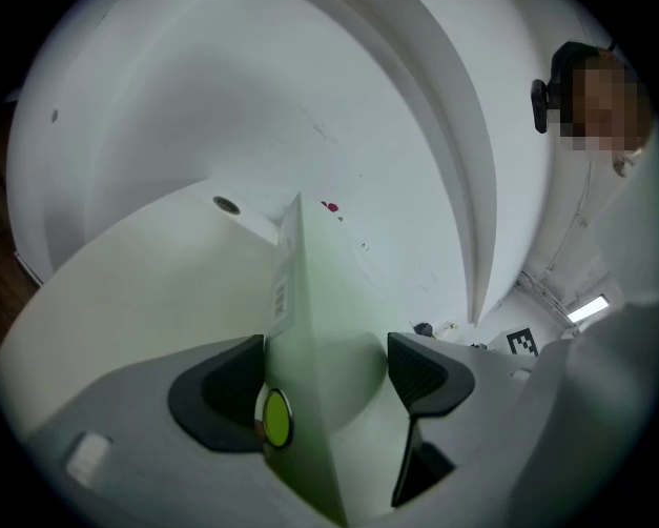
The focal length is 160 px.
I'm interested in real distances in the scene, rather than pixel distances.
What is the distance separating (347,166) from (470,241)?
1.05 m

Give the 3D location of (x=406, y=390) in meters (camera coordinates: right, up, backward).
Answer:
(0.038, -0.064, -0.063)

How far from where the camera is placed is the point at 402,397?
66 mm

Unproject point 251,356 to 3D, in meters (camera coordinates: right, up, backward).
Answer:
(-0.037, -0.044, -0.065)

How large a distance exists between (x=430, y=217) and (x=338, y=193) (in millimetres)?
469

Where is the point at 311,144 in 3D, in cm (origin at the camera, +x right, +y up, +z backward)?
(-4.8, 32.0, -36.3)

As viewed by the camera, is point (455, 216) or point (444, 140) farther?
point (455, 216)

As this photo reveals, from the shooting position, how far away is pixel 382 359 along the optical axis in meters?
0.09

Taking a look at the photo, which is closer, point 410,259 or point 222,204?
point 222,204

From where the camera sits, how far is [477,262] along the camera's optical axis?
3.627ft

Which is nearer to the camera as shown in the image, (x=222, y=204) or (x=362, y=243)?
(x=222, y=204)

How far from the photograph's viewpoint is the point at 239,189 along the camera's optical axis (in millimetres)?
372

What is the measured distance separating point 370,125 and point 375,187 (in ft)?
0.64

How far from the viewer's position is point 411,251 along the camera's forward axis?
2.385 feet

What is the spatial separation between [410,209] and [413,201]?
0.04 metres

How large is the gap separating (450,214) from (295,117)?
2.634ft

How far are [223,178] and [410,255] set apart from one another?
811mm

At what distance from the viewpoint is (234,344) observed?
0.07 metres

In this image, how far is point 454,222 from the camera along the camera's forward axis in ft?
2.36

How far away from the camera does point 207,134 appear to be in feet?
0.87

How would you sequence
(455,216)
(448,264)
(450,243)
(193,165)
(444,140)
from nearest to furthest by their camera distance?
1. (193,165)
2. (444,140)
3. (455,216)
4. (450,243)
5. (448,264)

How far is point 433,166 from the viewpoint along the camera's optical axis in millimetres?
498

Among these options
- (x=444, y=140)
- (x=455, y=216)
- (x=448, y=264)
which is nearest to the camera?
(x=444, y=140)
